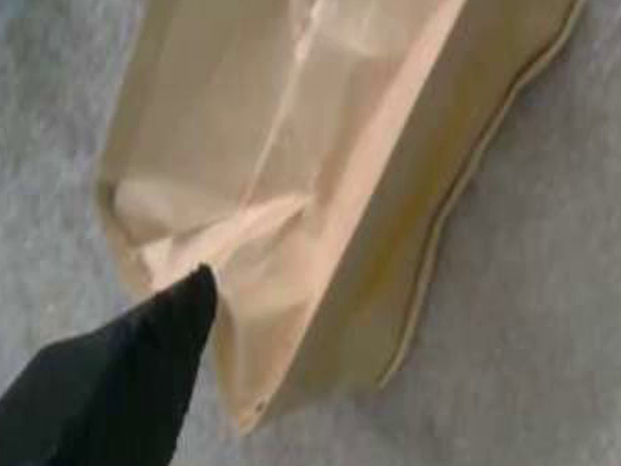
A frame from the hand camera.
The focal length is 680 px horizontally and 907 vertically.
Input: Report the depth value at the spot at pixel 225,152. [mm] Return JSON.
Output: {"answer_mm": 204}
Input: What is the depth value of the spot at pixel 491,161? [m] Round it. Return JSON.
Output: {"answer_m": 0.23}
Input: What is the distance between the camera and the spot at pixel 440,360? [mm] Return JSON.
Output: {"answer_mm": 247}
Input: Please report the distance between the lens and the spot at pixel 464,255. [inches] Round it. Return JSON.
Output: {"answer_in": 9}
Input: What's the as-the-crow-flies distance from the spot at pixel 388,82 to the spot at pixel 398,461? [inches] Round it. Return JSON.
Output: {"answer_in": 5}
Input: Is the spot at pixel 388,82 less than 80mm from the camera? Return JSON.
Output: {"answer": false}
